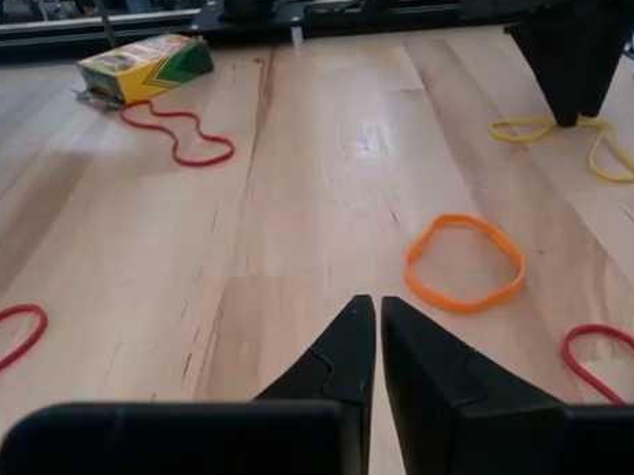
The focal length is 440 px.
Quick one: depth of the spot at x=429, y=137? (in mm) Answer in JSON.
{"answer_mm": 308}
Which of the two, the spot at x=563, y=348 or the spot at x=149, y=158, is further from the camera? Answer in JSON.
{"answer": "spot at x=149, y=158"}
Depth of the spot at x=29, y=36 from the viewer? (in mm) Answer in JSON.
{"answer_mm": 525}
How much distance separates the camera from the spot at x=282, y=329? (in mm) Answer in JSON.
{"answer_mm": 192}
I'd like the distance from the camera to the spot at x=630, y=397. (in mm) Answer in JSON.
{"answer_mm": 152}
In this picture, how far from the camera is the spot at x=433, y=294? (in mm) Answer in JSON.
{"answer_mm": 194}
